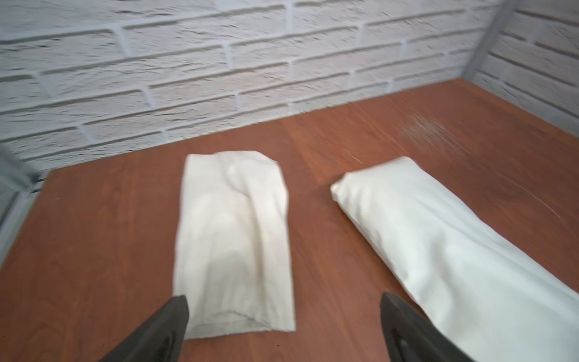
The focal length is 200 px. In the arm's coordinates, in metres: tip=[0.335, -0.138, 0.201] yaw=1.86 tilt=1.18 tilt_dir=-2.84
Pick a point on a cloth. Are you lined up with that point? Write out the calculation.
Cloth: at (232, 277)
Where the gripper would land if it went straight down: (290, 346)
Gap right in the picture ≈ -0.067 m
Gap up in the picture ≈ 0.056 m
Picture right, in the arm's axes = (cos(yaw), sin(yaw)) = (cos(1.86), sin(1.86)) = (-0.285, 0.958)
Picture up, in the arm's axes = (-sin(yaw), cos(yaw)) = (-0.958, -0.285)
Move = gap right × picture right + gap up × picture up = -0.067 × (-0.285, 0.958) + 0.056 × (-0.958, -0.285) = (-0.035, -0.080) m
Target = tip + move = (0.335, -0.138) + (-0.035, -0.080) = (0.300, -0.218) m
Length of the move = √((-0.035)² + (-0.080)²) = 0.087 m
Lined up (within 0.02 m)? 0.087 ≥ 0.02, so no
